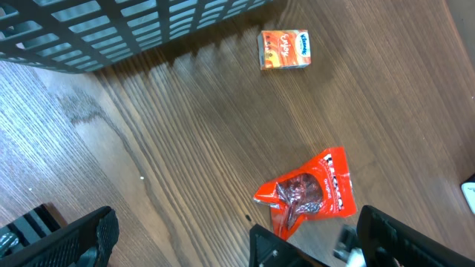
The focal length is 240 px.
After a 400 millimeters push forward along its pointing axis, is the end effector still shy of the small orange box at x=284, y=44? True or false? false
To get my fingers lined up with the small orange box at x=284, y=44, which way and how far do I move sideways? 6.7 centimeters right
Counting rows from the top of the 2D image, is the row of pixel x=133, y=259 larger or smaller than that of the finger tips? larger
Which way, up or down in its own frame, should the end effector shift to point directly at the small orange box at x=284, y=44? up
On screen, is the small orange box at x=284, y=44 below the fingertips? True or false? false
